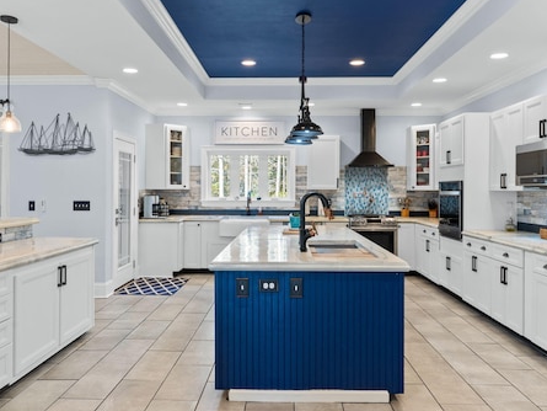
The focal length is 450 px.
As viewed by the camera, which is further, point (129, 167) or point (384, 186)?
point (384, 186)

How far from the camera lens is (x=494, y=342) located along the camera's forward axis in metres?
4.03

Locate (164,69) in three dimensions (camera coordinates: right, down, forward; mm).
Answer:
(-1184, -1468, 4846)

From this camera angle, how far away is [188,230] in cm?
700

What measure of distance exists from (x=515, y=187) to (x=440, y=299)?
1.65 m

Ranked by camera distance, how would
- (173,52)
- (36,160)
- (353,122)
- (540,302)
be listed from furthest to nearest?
(353,122)
(36,160)
(173,52)
(540,302)

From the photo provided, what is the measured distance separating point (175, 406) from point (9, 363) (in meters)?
1.10

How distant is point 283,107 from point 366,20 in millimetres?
2961

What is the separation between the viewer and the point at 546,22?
3.49 metres

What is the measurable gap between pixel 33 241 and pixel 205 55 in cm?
274

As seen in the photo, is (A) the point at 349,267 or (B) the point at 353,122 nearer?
(A) the point at 349,267

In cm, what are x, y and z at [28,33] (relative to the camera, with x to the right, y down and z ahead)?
(-204, -143, 371)

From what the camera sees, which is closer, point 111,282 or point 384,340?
point 384,340

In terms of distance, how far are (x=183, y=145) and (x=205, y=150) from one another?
398 millimetres

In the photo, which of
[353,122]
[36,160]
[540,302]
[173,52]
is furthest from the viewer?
[353,122]

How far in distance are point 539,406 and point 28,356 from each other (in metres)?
3.31

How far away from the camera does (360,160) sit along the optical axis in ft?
23.1

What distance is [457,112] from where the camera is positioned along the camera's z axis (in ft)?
22.2

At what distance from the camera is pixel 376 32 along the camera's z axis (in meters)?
4.38

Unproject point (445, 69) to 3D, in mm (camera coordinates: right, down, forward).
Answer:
(1824, -1444, 4815)

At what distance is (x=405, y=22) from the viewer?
13.6 feet

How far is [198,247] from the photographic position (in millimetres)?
7024

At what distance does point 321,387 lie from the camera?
9.39ft
